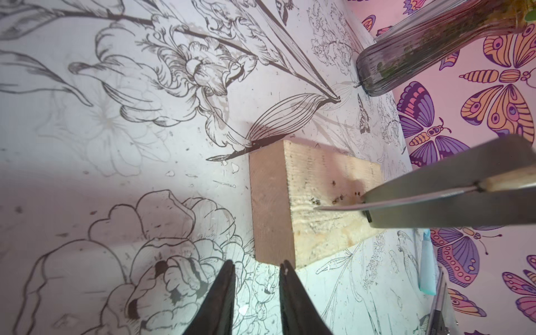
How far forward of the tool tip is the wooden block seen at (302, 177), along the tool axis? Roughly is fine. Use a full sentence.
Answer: The axial distance from the jaws to the wooden block seen at (302, 177) is 57 mm.
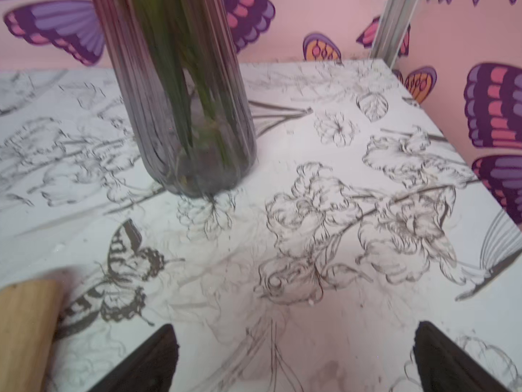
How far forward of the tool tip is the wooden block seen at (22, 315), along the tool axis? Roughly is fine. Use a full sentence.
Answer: The axial distance from the jaws to the wooden block seen at (22, 315) is 39 mm.
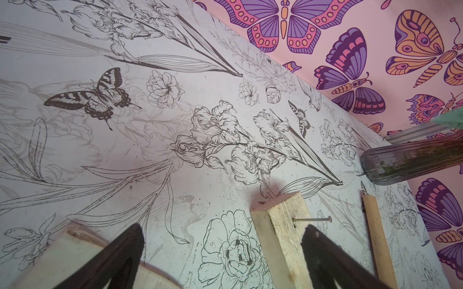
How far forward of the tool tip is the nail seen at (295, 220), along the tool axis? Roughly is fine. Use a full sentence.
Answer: The axial distance from the jaws to the nail seen at (295, 220) is 96 mm.
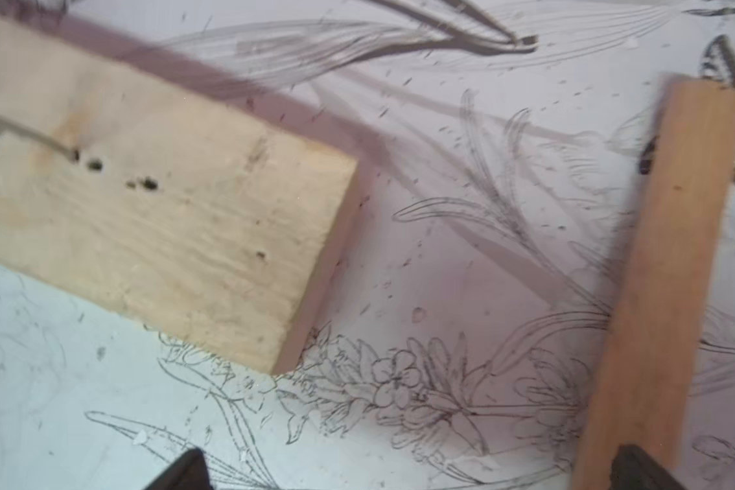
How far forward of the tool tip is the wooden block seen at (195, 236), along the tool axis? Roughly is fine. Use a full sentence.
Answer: The axial distance from the jaws to the wooden block seen at (195, 236) is 76 mm.
